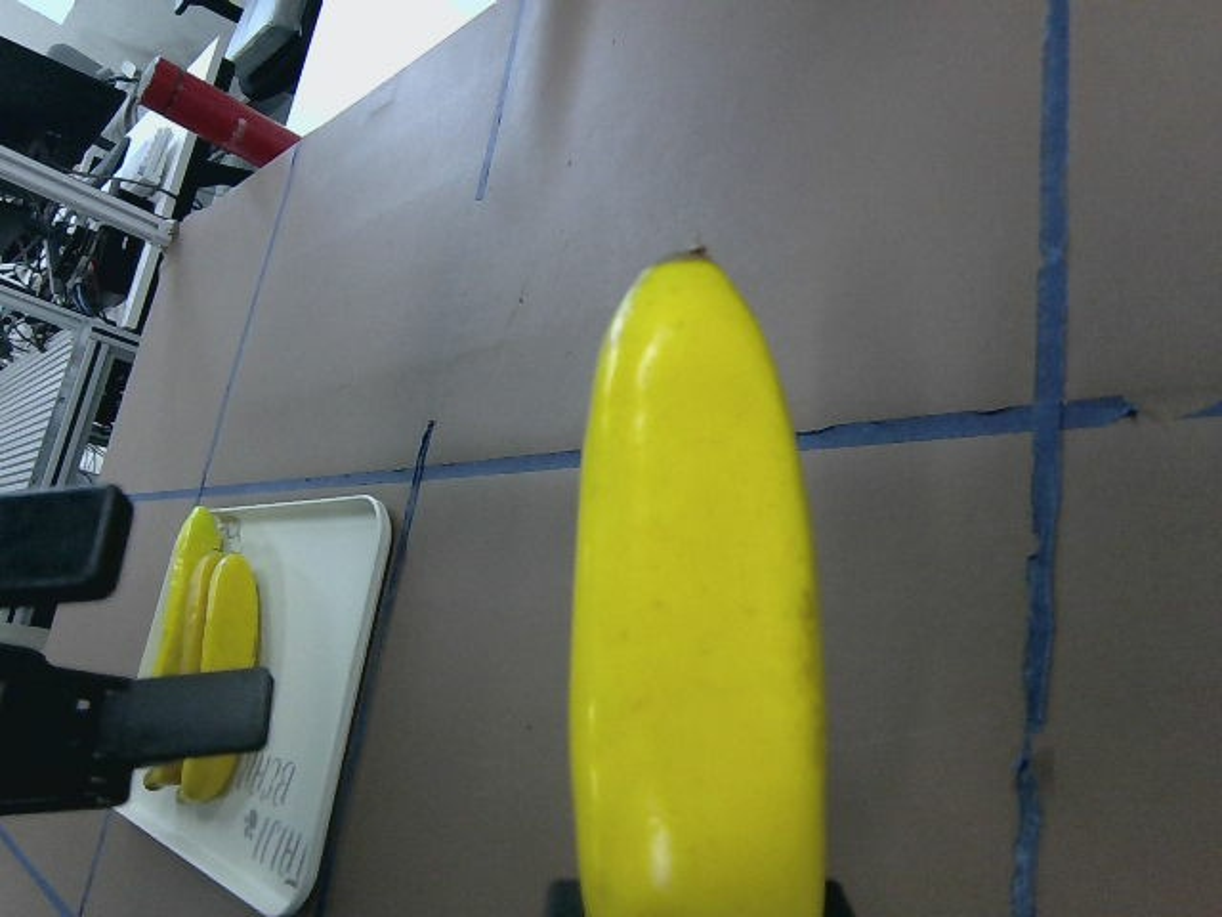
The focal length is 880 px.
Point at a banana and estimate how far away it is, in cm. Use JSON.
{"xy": [697, 740], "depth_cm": 12.2}
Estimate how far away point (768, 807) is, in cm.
11.9
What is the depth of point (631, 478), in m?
0.137
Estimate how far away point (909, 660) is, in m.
0.312
